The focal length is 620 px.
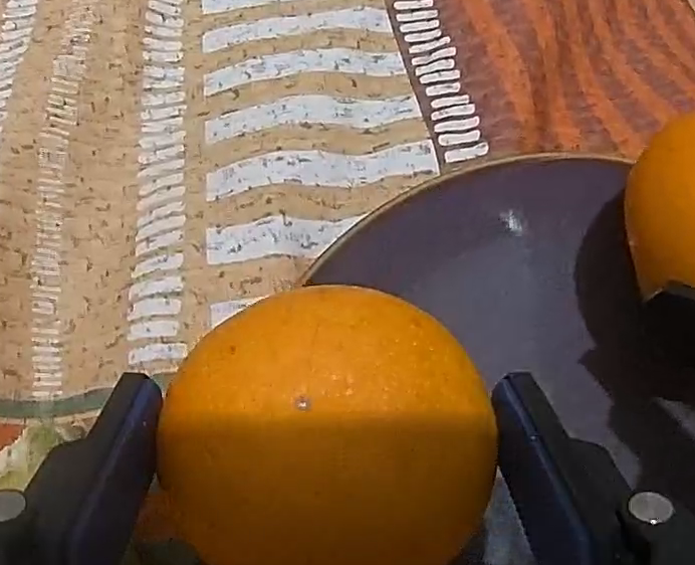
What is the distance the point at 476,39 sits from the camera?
217 millimetres

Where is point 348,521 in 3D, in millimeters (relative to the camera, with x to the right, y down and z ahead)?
(0, 38, 93)

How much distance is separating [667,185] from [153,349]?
0.14m

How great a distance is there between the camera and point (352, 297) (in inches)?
4.50

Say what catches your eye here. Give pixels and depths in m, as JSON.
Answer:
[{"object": "dark purple plate", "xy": [491, 271], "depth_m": 0.162}, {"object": "bedspread", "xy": [89, 60], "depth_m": 0.201}]

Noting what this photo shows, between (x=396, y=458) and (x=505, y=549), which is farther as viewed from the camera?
(x=505, y=549)

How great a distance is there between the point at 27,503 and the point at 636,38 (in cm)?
29.1

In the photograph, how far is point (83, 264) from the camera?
17.2 centimetres

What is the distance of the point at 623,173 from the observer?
0.562ft

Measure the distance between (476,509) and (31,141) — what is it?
0.17 meters

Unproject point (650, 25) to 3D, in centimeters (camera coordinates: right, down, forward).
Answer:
(15.1, -12.3, 26.0)

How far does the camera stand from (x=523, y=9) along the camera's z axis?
0.718 ft

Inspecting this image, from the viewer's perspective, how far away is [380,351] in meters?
0.10

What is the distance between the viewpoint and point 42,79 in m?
0.19

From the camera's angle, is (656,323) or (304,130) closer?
(656,323)

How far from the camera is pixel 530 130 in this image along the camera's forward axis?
0.20 m

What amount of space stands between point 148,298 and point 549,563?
0.415 ft

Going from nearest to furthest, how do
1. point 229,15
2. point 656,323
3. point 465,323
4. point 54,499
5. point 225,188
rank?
point 54,499 → point 656,323 → point 465,323 → point 225,188 → point 229,15
